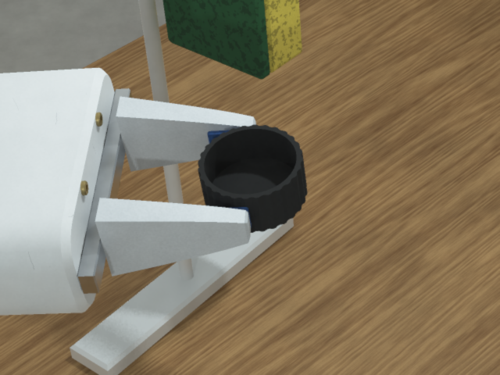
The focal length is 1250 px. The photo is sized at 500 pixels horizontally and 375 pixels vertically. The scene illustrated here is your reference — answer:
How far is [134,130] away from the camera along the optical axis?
44.7 centimetres

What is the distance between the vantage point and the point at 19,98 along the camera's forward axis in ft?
1.461

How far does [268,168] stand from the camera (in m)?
0.443

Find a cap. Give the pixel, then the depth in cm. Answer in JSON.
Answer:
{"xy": [255, 174], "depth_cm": 44.2}

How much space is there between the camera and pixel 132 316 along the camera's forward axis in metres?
0.700

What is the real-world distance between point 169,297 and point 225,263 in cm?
4.1

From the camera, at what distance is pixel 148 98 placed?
35.28 inches

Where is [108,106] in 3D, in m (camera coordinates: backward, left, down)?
(-0.458, 0.052, -0.030)

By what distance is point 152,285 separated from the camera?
719mm

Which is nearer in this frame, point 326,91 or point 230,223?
point 230,223

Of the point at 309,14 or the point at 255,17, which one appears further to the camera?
the point at 309,14

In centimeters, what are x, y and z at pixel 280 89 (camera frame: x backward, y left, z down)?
(-89.2, -2.2, -7.0)

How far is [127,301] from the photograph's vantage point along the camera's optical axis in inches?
27.95

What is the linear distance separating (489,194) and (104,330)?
258 mm

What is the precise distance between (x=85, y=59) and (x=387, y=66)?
4.553 feet

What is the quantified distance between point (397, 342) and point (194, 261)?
130mm

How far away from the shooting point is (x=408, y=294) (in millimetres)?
715
